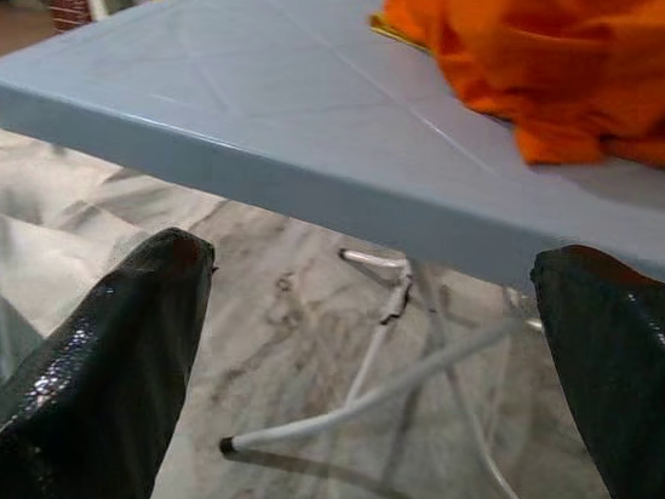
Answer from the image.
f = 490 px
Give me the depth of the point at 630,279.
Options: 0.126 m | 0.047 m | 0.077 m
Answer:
0.077 m
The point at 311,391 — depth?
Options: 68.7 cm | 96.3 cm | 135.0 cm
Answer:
96.3 cm
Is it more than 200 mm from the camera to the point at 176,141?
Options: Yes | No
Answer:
Yes
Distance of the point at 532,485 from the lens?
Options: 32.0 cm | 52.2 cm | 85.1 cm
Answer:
85.1 cm
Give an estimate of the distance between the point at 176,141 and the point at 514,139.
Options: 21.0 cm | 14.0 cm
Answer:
21.0 cm
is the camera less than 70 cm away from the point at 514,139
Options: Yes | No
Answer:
Yes
